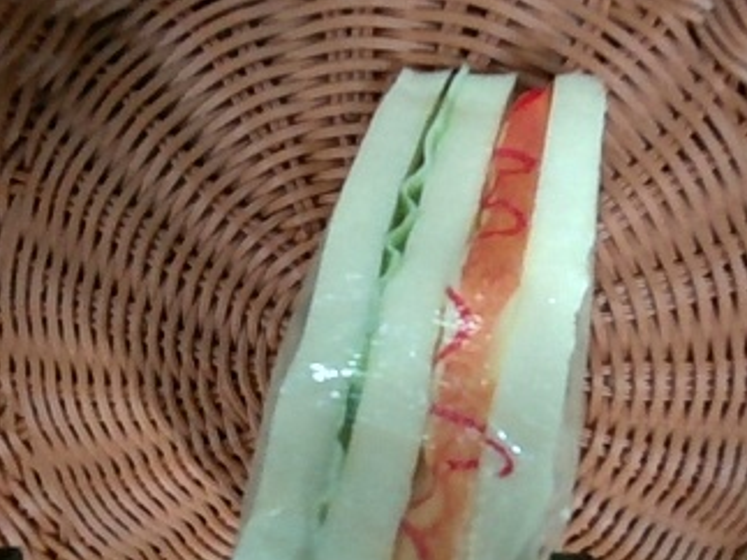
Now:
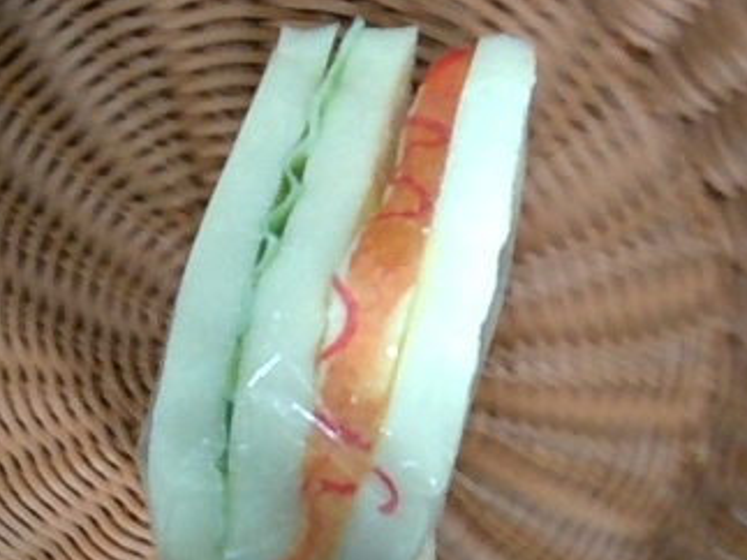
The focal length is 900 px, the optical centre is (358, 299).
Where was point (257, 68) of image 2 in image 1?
[376, 97]
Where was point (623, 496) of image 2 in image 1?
[708, 507]
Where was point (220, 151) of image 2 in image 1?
[339, 175]
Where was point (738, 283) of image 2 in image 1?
out of view
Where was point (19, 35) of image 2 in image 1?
[152, 61]
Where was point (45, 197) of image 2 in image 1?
[170, 213]
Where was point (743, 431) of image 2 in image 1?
out of view
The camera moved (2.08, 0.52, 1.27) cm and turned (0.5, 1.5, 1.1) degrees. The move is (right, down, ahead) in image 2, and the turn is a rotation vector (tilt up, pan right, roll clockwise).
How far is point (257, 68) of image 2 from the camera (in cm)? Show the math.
In image 1: (376, 97)
Lens distortion: small
With the camera's turn undone = (376, 97) rotated by (-0.5, -1.5, -1.1) degrees = (349, 105)
Disparity in x = 349 − 257 = 92 px
Pixels from centre = 349 − 358 = -9 px
Depth = (focal length × move right − pixels from centre × move ahead) / disparity = (900 × 2.08 − (-9) × 1.27) / 92 = (1872 − (-11.43)) / 92 = 1883.43 / 92 = 20.5 cm
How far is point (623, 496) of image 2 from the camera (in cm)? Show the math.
In image 1: (708, 507)
Lens distortion: small
With the camera's turn undone = (708, 507) rotated by (-0.5, -1.5, -1.1) degrees = (686, 507)
Disparity in x = 686 − 623 = 63 px
Pixels from centre = 686 − 358 = 328 px
Depth = (focal length × move right − pixels from centre × move ahead) / disparity = (900 × 2.08 − 328 × 1.27) / 63 = (1872 − 416.56) / 63 = 1455.44 / 63 = 23.1 cm
